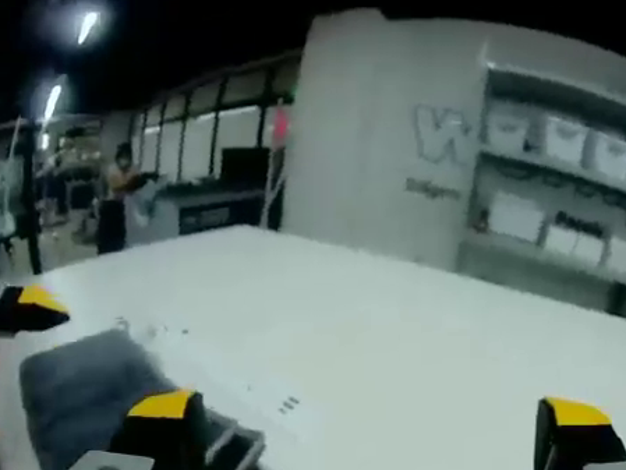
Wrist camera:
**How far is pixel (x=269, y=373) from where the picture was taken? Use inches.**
12 inches.

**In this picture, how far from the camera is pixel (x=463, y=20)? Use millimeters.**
1869 millimeters.

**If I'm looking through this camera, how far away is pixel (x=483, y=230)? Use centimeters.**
178 centimeters.

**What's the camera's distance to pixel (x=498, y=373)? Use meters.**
0.31 meters.

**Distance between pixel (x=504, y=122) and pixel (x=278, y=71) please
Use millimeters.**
3036 millimeters.

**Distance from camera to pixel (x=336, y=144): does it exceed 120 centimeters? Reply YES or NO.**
YES.

